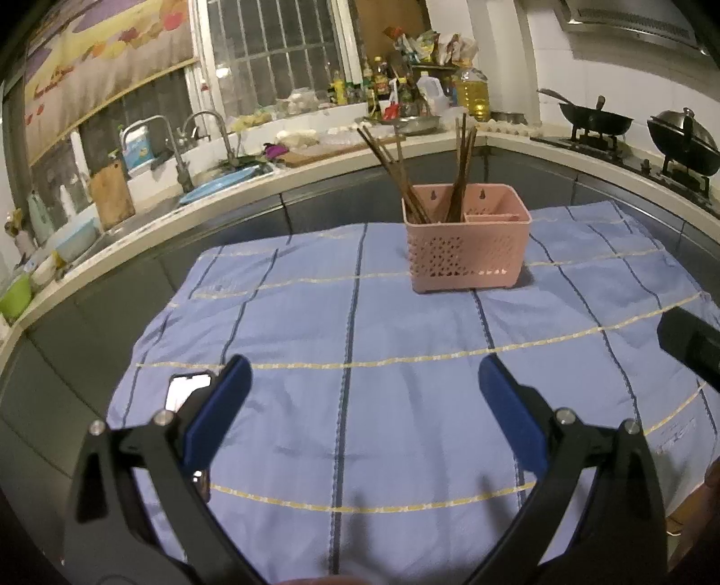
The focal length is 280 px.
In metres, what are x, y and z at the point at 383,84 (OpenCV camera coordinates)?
(0.090, -0.988, 1.112)

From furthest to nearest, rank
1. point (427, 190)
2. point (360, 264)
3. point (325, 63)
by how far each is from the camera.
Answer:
point (325, 63) > point (360, 264) > point (427, 190)

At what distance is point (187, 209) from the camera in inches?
23.76

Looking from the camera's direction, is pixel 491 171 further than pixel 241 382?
Yes

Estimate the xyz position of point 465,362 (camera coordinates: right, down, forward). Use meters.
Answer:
(0.110, 0.085, 0.281)

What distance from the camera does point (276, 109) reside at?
3.366ft

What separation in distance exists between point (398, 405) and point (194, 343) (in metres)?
0.30

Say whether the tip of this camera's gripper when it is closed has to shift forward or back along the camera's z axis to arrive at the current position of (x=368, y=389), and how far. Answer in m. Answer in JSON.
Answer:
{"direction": "forward", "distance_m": 0.142}

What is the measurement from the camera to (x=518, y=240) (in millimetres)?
312

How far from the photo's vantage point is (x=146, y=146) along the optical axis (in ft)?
2.59

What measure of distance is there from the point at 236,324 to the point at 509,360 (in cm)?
35.6

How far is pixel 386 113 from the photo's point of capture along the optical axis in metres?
1.11

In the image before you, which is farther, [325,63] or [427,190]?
[325,63]

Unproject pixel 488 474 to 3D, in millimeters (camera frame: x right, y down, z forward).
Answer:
(108, 167, 185)

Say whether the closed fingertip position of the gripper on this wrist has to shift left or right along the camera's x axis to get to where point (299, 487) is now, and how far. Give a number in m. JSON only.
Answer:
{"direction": "left", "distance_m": 0.059}

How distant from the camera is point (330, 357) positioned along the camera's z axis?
31.0 cm

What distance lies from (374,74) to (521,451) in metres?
1.52

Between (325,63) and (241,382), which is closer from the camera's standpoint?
(241,382)

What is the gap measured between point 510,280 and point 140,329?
946mm

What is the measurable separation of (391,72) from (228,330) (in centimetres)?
135.6

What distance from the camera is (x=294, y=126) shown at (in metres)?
1.04

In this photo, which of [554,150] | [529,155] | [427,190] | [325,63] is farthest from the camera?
[325,63]

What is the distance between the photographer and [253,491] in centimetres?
19.1

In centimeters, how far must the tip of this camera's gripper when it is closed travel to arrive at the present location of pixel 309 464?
16.2

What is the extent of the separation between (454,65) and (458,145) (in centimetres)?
101.8

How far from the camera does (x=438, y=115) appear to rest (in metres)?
0.99

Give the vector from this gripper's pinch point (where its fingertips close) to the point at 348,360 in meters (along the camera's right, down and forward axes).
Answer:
(-0.018, 0.050, 0.174)
